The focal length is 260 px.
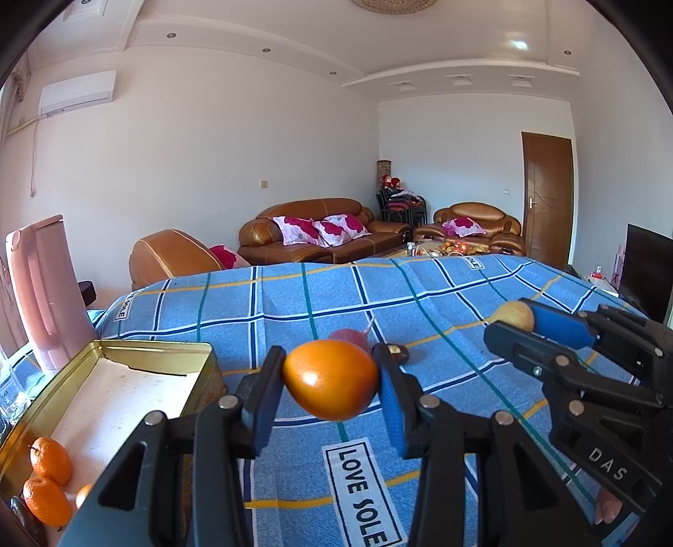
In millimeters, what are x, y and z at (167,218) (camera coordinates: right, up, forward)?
(-1527, 654, 2029)

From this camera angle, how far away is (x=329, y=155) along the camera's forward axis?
11.060 ft

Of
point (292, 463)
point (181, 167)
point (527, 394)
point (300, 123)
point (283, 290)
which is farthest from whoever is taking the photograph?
point (300, 123)

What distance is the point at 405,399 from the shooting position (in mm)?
79

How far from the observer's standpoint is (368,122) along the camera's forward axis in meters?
3.83

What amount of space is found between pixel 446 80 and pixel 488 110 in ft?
2.80

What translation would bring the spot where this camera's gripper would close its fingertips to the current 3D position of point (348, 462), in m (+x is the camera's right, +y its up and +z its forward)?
(0.015, -0.095, 0.029)

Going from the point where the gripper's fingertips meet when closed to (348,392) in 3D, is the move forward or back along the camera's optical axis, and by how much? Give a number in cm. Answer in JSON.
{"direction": "back", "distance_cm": 3.9}

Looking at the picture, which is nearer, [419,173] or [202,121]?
[202,121]

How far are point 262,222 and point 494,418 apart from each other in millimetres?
2682

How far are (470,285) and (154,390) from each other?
473 mm

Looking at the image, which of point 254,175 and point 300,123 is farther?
point 300,123

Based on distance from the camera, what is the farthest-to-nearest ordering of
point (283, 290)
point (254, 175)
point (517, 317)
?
point (254, 175) → point (283, 290) → point (517, 317)

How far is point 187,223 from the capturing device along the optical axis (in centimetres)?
219.8

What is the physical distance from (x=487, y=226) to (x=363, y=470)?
3.74 metres

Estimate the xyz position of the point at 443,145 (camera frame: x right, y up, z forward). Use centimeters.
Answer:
(190.3, 235.5, 348.0)

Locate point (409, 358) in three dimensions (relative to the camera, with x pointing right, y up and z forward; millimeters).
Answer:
(91, -80, 274)

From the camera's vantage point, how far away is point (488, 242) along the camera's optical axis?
9.050 ft

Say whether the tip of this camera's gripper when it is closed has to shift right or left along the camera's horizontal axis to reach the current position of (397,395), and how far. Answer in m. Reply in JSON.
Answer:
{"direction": "right", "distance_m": 0.024}

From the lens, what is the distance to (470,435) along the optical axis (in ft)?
0.20

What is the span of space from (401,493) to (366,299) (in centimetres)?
26.4

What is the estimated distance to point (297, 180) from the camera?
3.06 metres

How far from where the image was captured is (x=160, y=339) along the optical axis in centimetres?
30.0

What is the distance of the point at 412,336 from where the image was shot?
311 mm

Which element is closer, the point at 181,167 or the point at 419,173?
the point at 181,167

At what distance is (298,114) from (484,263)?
3.34 m

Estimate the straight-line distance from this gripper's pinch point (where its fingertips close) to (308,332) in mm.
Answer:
192
